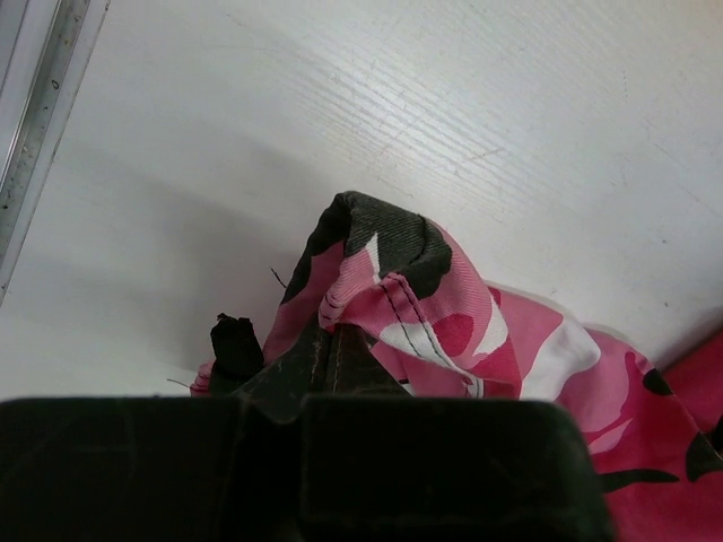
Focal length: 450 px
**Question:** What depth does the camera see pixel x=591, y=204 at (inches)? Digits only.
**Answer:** 9.6

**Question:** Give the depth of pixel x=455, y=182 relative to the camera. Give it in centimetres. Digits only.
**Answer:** 22.1

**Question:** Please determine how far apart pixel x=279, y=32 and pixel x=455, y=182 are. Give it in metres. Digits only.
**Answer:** 0.106

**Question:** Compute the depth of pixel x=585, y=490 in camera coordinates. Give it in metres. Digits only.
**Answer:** 0.029

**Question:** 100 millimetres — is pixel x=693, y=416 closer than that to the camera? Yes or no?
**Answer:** No

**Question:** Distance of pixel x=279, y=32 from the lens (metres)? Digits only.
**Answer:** 0.179

